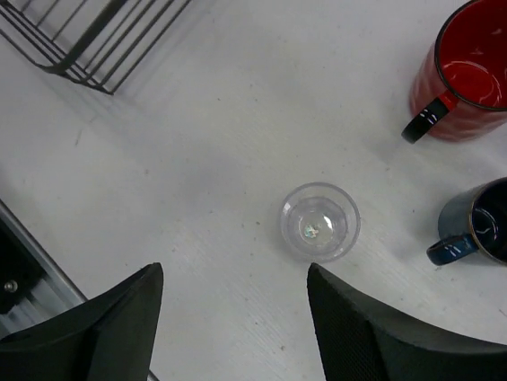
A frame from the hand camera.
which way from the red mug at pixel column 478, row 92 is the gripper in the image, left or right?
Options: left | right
left
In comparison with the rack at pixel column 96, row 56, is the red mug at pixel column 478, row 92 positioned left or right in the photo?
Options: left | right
right
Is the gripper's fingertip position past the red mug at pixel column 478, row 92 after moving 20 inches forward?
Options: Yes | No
Yes
